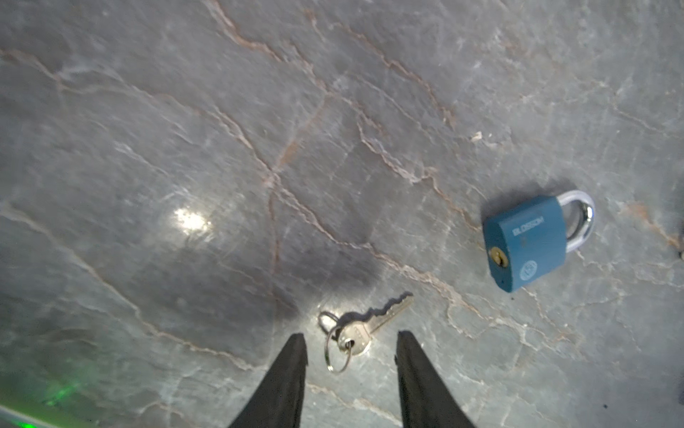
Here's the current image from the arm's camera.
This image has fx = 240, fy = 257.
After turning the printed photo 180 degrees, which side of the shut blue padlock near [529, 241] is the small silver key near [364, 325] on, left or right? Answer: Right.
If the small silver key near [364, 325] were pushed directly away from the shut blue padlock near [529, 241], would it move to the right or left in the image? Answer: Left.
